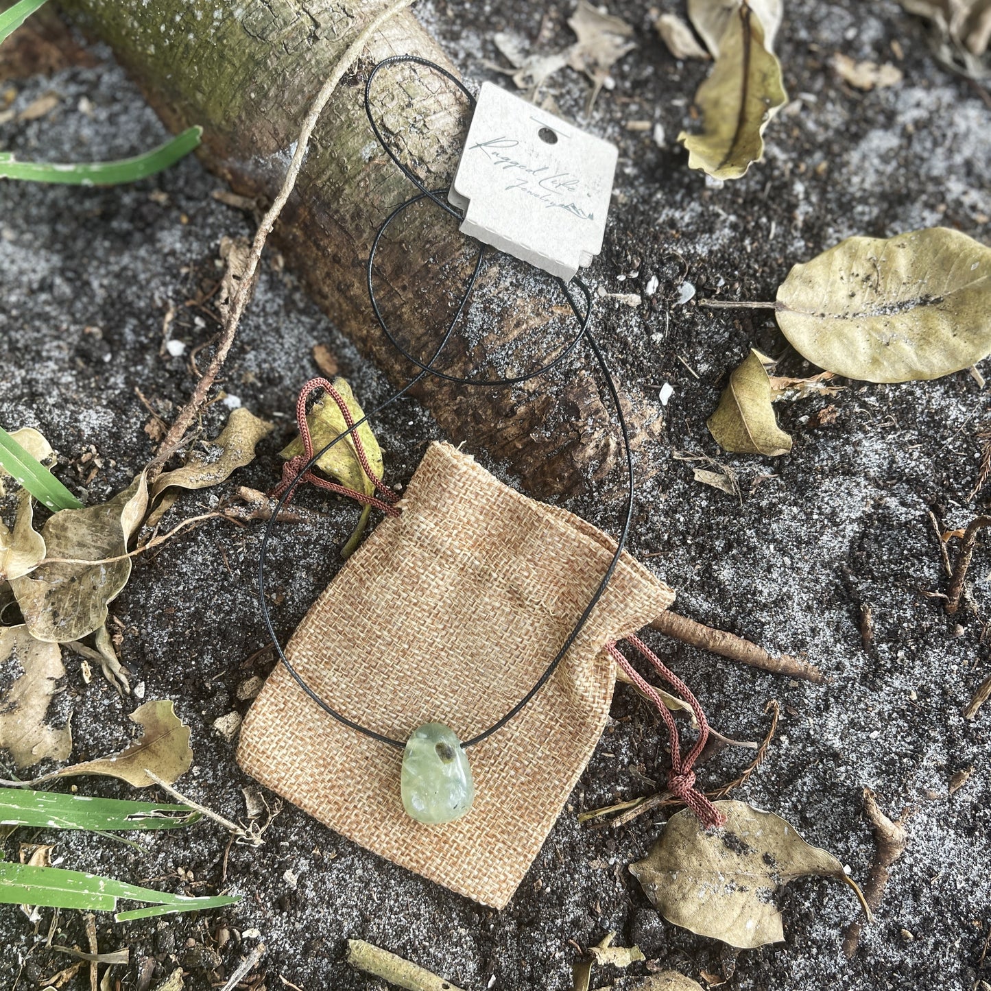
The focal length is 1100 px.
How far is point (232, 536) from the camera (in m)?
0.369
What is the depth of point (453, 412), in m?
0.382
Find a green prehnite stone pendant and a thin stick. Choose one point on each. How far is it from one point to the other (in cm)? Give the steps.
Green prehnite stone pendant: pixel (435, 776), depth ≈ 33.1 cm
Thin stick: pixel (669, 797), depth ≈ 35.9 cm
Difference in the image plane ≈ 7.6 cm
Depth difference = 35.9 − 33.1 = 2.8 cm
Straight-line distance = √(difference in the image plane² + depth difference²) = √(7.6² + 2.8²) = 8.1 cm
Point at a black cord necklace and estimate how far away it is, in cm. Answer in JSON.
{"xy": [478, 383], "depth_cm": 37.3}
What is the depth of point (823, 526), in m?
0.377
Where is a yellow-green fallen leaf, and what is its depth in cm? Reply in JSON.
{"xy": [730, 874], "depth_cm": 35.0}
